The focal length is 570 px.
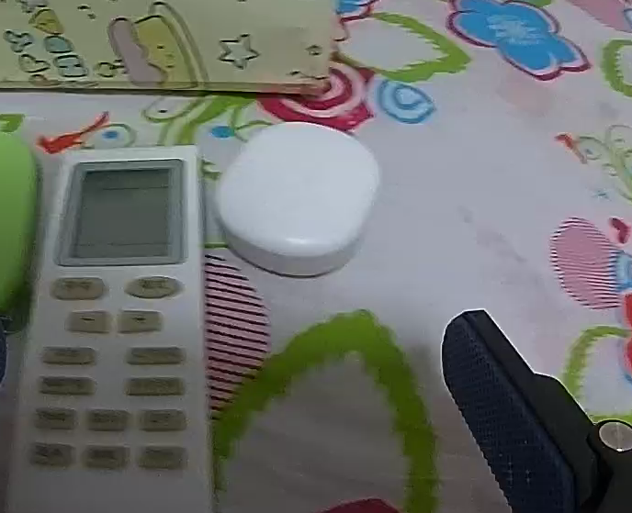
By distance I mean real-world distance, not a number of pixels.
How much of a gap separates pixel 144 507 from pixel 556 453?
0.079 metres

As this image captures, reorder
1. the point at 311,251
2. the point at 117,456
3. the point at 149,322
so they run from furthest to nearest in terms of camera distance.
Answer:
the point at 311,251
the point at 149,322
the point at 117,456

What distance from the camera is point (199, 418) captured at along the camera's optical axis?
0.119 metres

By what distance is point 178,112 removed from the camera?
21.0 cm

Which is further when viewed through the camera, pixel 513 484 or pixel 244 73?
pixel 244 73

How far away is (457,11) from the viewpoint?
0.283 m

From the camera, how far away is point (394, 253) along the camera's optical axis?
17.8 cm

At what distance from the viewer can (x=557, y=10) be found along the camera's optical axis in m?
0.301

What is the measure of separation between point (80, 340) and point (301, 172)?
0.082 metres

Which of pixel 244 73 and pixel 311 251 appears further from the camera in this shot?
pixel 244 73

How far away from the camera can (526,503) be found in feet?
0.268

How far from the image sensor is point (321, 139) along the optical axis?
0.180m

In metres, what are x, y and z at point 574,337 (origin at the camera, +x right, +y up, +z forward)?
(0.081, -0.027, 0.163)

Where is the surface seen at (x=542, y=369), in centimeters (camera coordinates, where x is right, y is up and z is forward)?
(6.7, -3.5, 15.7)

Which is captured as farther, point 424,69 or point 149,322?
point 424,69

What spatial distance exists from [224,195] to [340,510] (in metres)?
0.094

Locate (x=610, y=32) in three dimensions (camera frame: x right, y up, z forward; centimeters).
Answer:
(18.6, 12.6, 29.4)

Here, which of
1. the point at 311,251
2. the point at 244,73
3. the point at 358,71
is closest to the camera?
the point at 311,251

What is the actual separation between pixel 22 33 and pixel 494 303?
0.193 metres

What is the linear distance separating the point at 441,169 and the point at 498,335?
0.107 meters

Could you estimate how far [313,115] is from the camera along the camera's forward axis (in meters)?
0.215

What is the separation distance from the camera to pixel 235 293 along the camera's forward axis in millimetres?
163

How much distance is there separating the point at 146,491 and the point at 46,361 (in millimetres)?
40
